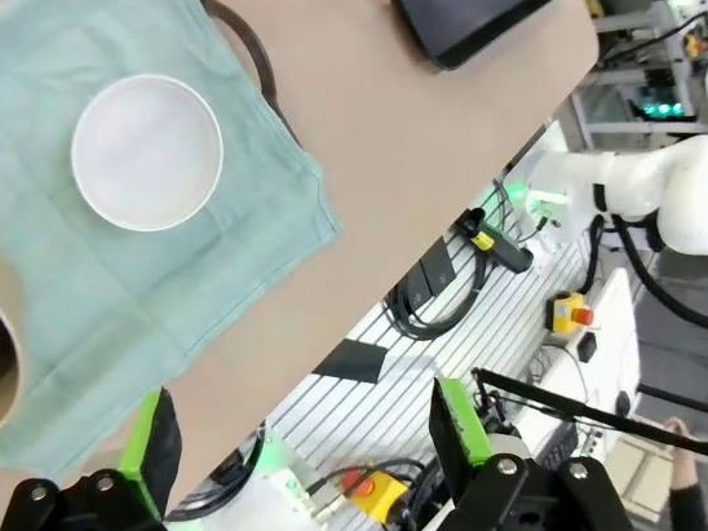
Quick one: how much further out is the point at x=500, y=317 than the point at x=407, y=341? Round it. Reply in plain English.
That's about 14 cm.
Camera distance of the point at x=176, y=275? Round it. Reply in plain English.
Roughly 38 cm.
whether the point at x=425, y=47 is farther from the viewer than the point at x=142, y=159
Yes.
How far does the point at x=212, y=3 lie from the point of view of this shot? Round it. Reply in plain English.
Roughly 34 cm.
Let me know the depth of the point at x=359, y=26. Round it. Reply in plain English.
Looks like 46 cm.
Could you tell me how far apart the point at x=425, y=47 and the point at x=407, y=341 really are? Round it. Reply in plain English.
I'd say 46 cm.
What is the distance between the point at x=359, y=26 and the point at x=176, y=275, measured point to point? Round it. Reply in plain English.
Estimated: 32 cm.
